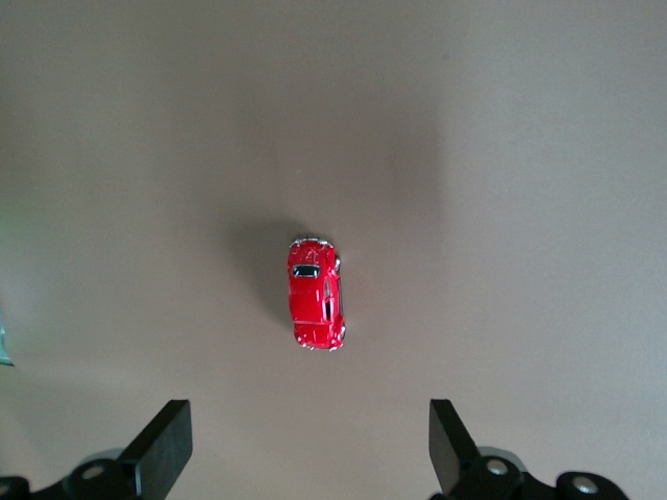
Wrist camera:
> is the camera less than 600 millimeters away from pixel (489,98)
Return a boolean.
True
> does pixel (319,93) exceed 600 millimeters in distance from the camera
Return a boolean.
False
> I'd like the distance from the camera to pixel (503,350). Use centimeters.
Approximately 35.4 centimeters.
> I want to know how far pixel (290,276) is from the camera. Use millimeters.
Approximately 357 millimeters.
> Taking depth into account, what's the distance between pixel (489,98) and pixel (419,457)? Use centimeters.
Approximately 34.9 centimeters.
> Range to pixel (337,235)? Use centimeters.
Approximately 36.4 centimeters.
